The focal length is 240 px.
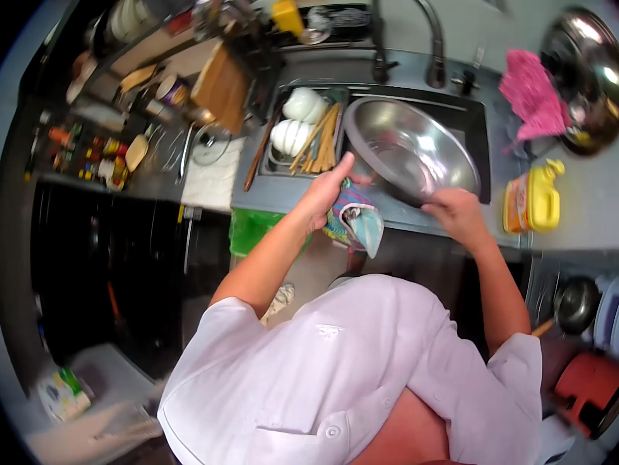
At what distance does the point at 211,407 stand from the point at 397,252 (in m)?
1.275

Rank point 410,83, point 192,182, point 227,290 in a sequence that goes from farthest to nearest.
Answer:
point 192,182 → point 410,83 → point 227,290

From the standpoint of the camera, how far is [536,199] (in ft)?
1.093

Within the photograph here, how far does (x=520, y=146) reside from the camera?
400 millimetres

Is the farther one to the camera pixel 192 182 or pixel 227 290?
pixel 192 182

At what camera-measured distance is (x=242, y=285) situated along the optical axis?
14.82 inches

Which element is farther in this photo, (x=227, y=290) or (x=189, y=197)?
(x=189, y=197)

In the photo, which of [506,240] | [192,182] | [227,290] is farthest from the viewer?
[192,182]

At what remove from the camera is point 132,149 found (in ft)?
2.866

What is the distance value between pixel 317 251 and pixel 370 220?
3.645 feet

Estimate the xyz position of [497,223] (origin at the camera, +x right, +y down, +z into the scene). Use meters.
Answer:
(0.525, -0.029, 0.516)

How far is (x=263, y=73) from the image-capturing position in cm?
66.1

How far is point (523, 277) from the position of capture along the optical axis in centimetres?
49.3

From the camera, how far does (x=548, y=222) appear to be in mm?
317

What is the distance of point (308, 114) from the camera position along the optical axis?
696 millimetres

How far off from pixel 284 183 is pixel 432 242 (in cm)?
102.2

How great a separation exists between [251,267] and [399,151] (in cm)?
47.2

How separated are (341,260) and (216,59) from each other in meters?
1.253

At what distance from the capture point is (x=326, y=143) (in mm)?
667

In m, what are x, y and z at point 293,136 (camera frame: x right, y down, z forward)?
(-0.050, -0.283, 0.661)

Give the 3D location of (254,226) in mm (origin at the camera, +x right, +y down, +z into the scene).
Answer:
(-207, -22, 881)

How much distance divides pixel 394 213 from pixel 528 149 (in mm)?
495
